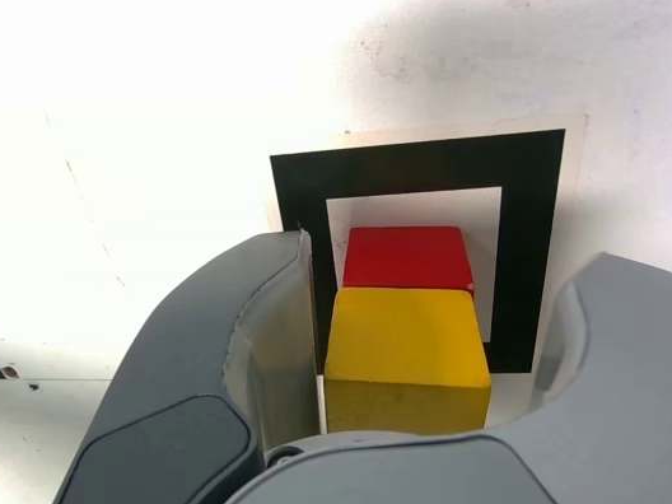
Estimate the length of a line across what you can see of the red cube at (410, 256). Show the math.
True size ≈ 3.9 cm
Edge pixels: (348, 252), (467, 261)
Size in the image = sqrt((467 - 348)^2 + (261 - 252)^2) = 119 px
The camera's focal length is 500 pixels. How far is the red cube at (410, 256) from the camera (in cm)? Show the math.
Distance from the camera = focal length * true size / size in the image = 500 * 3.9 / 119 = 16.4 cm
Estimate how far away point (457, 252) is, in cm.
16.4
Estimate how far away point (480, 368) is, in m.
0.123
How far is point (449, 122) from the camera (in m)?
0.161
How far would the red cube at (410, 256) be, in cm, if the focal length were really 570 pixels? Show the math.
Distance from the camera = focal length * true size / size in the image = 570 * 3.9 / 119 = 18.7 cm
